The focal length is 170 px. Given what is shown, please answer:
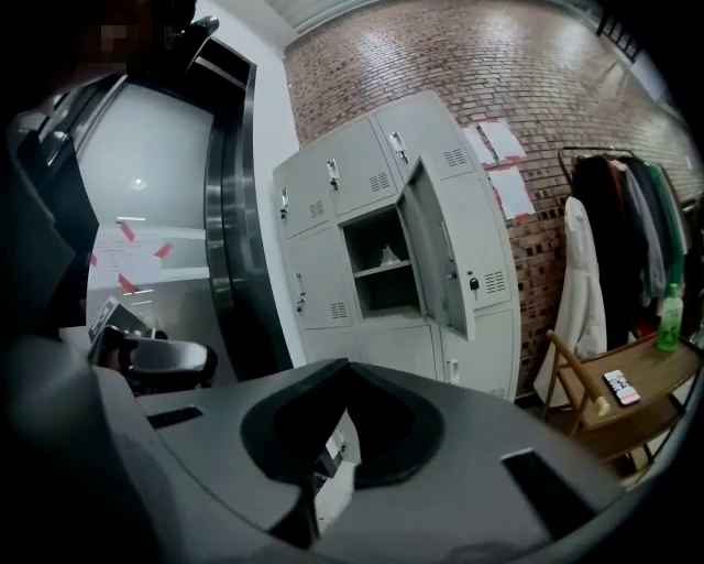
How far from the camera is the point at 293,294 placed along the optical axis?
80.2 centimetres

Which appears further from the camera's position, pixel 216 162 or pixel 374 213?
pixel 216 162

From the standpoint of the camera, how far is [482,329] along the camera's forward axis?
47.0 centimetres

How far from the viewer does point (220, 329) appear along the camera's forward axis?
644 mm

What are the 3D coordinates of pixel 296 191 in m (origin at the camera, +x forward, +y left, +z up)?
(0.745, 0.265, 0.441)

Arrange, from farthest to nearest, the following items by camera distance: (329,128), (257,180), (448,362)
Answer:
(329,128)
(257,180)
(448,362)

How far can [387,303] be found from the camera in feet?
3.325

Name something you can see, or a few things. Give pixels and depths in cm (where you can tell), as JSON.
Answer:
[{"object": "open locker", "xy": [385, 291], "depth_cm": 101.9}, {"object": "wooden table", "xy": [622, 402]}, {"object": "locker door", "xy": [438, 256], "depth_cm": 39.2}]

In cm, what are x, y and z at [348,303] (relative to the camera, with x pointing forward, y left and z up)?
(67.4, 0.8, -9.5)

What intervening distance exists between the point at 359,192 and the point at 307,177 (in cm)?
29.5

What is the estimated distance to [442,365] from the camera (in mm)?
533

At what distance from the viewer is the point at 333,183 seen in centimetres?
64.0

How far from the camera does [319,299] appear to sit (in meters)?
0.733

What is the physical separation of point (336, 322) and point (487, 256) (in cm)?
62.8

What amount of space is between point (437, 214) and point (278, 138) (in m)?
1.370

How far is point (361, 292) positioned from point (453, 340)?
0.462m

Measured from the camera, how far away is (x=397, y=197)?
51.7 centimetres

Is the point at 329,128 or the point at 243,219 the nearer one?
the point at 243,219
